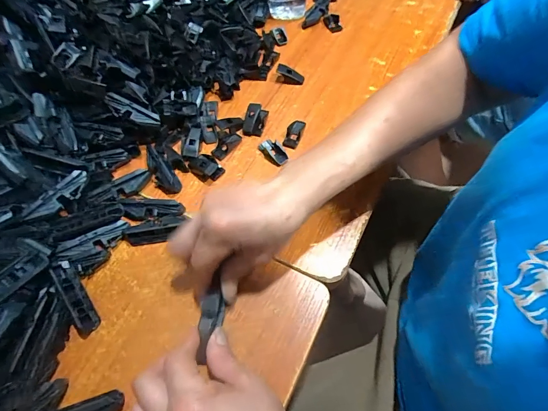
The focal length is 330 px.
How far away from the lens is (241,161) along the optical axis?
408 millimetres

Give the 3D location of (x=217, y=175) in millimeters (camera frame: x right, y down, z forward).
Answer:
(-68, -35, 396)

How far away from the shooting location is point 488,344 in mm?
198

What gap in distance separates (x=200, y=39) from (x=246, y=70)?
77 millimetres

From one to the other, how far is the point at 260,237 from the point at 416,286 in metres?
0.187

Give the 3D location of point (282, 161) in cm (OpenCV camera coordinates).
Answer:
(1.0, -5.3, 40.2)

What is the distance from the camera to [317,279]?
12.91 inches

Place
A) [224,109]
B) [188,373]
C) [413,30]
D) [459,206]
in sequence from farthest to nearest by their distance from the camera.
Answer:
[413,30] → [224,109] → [459,206] → [188,373]

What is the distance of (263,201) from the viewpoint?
11.14 inches

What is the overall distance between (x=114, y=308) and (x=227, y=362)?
0.443ft

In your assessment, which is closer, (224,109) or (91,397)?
(91,397)

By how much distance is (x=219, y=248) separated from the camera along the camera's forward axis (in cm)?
27.3

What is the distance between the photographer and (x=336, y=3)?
568 millimetres

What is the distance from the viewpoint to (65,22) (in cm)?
39.9

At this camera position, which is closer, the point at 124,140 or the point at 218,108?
the point at 124,140

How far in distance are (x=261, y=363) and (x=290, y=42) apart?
0.454 meters

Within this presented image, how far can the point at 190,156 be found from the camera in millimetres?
404

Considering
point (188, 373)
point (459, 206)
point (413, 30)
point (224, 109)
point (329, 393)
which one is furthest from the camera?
point (413, 30)

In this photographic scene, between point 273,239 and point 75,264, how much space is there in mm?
212

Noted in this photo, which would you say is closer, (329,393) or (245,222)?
(245,222)

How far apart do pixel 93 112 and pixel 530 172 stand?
1.425 feet

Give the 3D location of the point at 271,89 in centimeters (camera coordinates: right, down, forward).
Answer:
(-0.4, -16.3, 47.1)

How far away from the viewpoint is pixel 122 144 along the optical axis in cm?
39.9
